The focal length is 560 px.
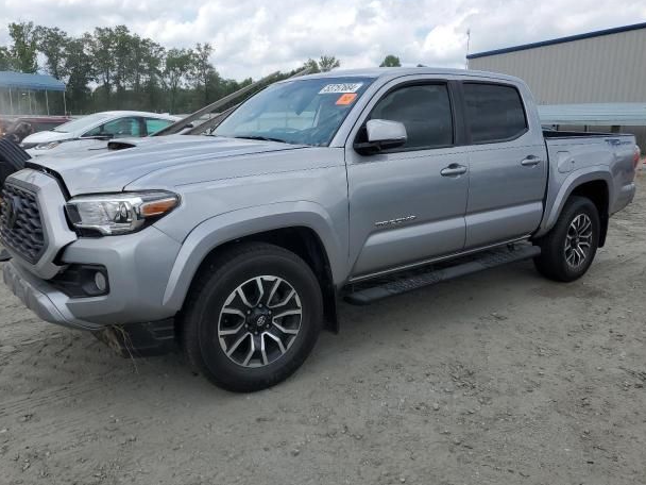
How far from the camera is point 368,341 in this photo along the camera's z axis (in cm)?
411

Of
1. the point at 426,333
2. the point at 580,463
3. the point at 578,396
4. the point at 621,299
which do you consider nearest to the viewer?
the point at 580,463

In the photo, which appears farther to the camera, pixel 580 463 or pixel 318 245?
pixel 318 245

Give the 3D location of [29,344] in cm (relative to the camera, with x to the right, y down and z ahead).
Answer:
(-208, 72, 396)

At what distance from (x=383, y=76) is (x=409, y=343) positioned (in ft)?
6.25

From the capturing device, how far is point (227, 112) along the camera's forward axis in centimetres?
510

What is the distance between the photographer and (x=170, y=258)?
2.80m

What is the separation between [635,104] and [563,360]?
63.9 ft

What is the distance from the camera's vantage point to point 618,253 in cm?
661

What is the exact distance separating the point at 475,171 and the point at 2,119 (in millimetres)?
15028

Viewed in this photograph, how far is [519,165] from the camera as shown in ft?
15.0

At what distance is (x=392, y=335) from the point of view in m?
4.23

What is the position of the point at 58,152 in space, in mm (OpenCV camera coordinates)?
(-1787, -608, 3794)

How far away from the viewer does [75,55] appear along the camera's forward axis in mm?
63838

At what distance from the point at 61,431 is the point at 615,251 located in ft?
20.4

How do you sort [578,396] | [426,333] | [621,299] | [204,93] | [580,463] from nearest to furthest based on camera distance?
[580,463] → [578,396] → [426,333] → [621,299] → [204,93]

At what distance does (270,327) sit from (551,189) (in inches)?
117

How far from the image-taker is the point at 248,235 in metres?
3.16

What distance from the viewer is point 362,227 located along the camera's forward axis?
359cm

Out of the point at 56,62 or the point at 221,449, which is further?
the point at 56,62

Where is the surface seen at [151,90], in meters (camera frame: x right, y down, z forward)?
(-19.44, -17.15, 63.61)

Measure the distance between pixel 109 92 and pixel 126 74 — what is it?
398 centimetres

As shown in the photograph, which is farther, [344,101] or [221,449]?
[344,101]
